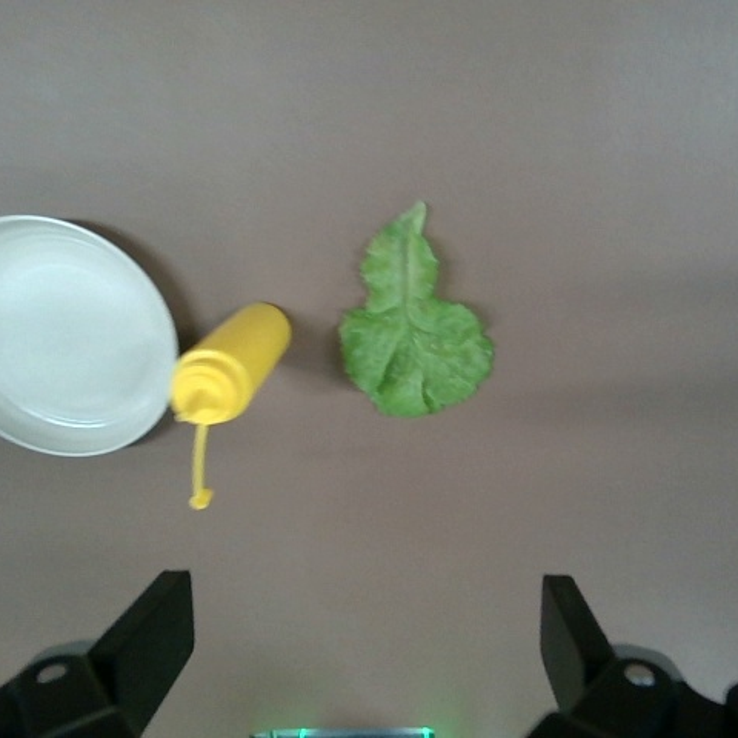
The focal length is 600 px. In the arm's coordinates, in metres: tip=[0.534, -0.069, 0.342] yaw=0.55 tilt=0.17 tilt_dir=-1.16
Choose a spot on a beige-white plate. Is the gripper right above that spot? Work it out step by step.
Beige-white plate: at (49, 335)
Spot straight below the gripper: (404, 333)
Error right in the image ≈ -0.293 m
Error up in the image ≈ -0.004 m
Image right, in the arm's axes = (cos(yaw), sin(yaw)) = (cos(0.55), sin(0.55)) = (0.853, 0.523)
Image up, in the arm's axes = (-sin(yaw), cos(yaw)) = (-0.523, 0.853)
Move = error right · image right + error up · image up = -0.293 · (0.853, 0.523) + (-0.004) · (-0.523, 0.853) = (-0.248, -0.157) m
Target = tip + move = (0.534, -0.069) + (-0.248, -0.157) = (0.286, -0.226) m
Length of the move = √((-0.248)² + (-0.157)²) = 0.294 m
Lined up (within 0.02 m)? 0.294 ≥ 0.02, so no
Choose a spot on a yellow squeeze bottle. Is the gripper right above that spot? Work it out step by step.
Yellow squeeze bottle: at (229, 363)
Spot straight below the gripper: (404, 333)
Error right in the image ≈ -0.100 m
Error up in the image ≈ 0.010 m, after correcting for the viewing angle (in raw pixels, the point is below the landing spot)
Image right, in the arm's axes = (cos(yaw), sin(yaw)) = (cos(0.55), sin(0.55)) = (0.853, 0.523)
Image up, in the arm's axes = (-sin(yaw), cos(yaw)) = (-0.523, 0.853)
Move = error right · image right + error up · image up = -0.100 · (0.853, 0.523) + 0.010 · (-0.523, 0.853) = (-0.091, -0.044) m
Target = tip + move = (0.534, -0.069) + (-0.091, -0.044) = (0.443, -0.113) m
Length of the move = √((-0.091)² + (-0.044)²) = 0.101 m
Lined up (within 0.02 m)? 0.101 ≥ 0.02, so no
